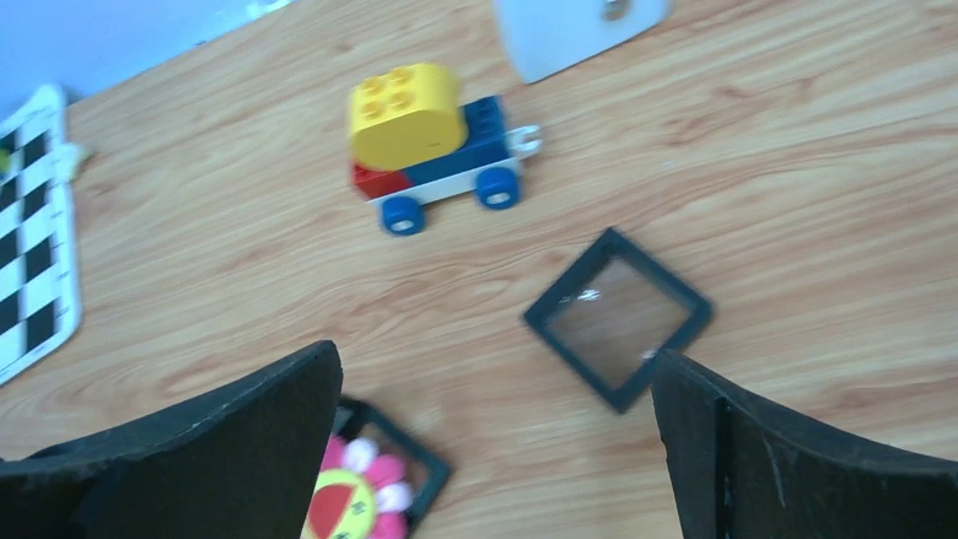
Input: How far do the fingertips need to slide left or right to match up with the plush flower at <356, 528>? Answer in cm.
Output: Approximately 7.1 cm to the left.
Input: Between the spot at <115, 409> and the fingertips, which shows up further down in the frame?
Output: In the frame, the spot at <115, 409> appears further down.
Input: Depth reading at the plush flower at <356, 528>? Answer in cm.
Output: Approximately 25.4 cm.
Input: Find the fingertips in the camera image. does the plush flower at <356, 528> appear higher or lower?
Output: The plush flower at <356, 528> is lower in the camera image.
